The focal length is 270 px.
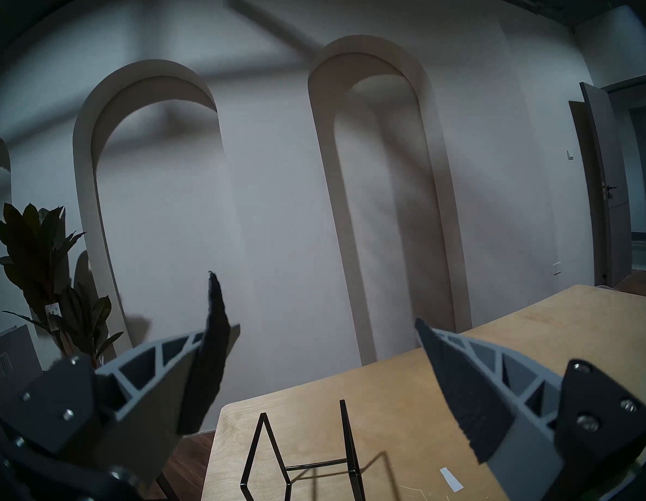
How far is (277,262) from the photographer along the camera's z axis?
1.396 m

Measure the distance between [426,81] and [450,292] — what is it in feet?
4.671

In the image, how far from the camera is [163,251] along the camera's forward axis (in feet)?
4.777

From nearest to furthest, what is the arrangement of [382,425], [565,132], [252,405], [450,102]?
[382,425] → [252,405] → [450,102] → [565,132]

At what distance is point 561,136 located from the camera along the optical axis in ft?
6.799

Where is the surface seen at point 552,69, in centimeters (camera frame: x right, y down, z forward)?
(229.0, -182.5, 205.7)

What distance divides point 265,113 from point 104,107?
3.283 ft

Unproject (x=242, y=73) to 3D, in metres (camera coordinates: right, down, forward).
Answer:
(-0.427, -0.940, 1.316)

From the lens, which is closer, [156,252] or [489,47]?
[156,252]

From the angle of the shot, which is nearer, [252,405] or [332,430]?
[332,430]

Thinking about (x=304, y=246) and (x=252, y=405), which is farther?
(x=304, y=246)

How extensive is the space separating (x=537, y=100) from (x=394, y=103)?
60.65 inches

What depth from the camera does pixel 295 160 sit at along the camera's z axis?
139.3 centimetres

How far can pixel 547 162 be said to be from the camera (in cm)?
202.6

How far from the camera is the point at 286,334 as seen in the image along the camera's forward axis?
1421 millimetres

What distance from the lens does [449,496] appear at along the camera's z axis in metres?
0.277

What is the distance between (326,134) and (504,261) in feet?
4.760

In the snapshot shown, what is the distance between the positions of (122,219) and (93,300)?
1.559 ft

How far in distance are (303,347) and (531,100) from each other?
108.40 inches

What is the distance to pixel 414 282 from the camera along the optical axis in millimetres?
1768

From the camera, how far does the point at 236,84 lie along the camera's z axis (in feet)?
4.309

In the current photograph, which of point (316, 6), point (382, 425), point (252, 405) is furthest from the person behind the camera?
point (316, 6)

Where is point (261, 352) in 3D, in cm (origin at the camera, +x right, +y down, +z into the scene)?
(-37.6, 61.9, 158.7)
